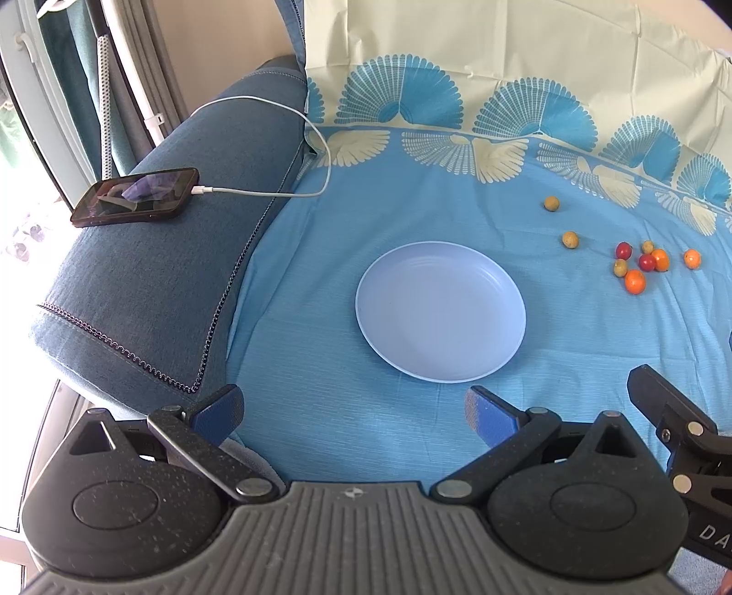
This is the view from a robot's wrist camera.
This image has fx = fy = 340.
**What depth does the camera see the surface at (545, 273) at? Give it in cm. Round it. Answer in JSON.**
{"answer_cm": 42}

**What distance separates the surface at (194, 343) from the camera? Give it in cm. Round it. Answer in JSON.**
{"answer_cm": 32}

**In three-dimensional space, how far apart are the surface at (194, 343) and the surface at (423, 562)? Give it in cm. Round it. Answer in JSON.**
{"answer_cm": 33}

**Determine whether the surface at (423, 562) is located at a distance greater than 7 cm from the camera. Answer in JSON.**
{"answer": false}

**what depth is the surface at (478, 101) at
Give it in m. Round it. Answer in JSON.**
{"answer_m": 0.57}

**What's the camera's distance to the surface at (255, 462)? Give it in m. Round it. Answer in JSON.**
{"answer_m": 0.30}

